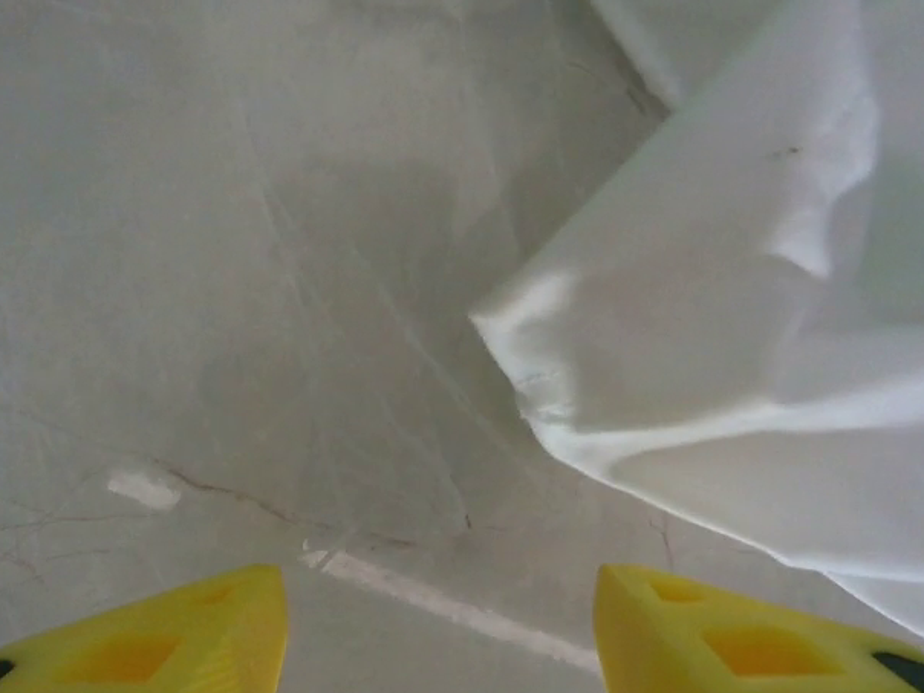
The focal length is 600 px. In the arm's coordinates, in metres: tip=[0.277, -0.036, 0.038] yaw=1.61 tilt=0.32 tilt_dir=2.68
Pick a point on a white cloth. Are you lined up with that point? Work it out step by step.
White cloth: pixel (713, 343)
Where the gripper would land: (423, 540)
Offset right in the image ~ 0.047 m
Offset up in the image ~ 0.037 m
Image right, in the arm's axes = (cos(yaw), sin(yaw)) = (cos(1.61), sin(1.61)) = (-0.039, 0.999)
Image up, in the arm's axes = (-sin(yaw), cos(yaw)) = (-0.999, -0.039)
Move = offset right * image right + offset up * image up = 0.047 * (-0.039, 0.999) + 0.037 * (-0.999, -0.039) = (-0.039, 0.046) m
Goal = tip + move = (0.277, -0.036) + (-0.039, 0.046) = (0.238, 0.010) m
Distance to move = sqrt((-0.039)**2 + 0.046**2) = 0.060 m
Lined up (within 0.02 m)? 0.060 >= 0.02, so no
